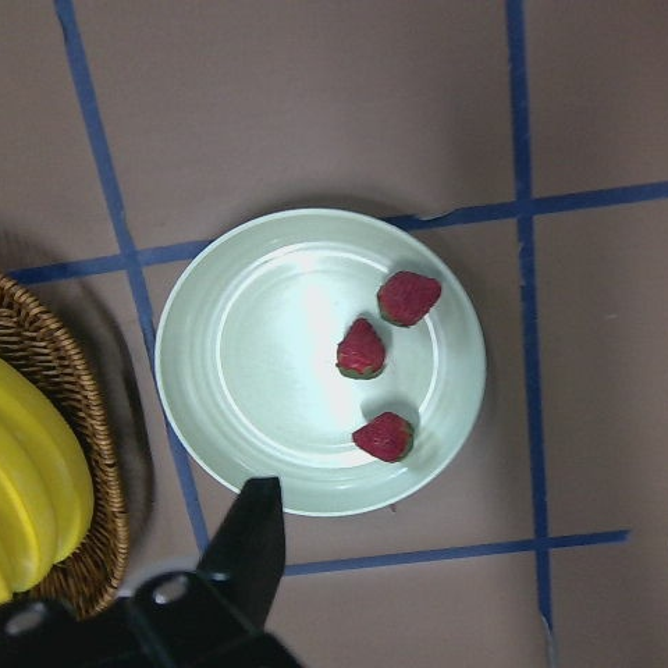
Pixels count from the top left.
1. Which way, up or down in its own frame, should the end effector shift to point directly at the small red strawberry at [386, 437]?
down
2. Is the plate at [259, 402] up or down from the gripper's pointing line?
down
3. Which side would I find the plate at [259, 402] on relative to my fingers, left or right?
left
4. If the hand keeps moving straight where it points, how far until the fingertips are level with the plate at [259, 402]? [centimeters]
24.5 centimeters
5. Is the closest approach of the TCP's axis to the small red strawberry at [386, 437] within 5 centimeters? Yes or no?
no
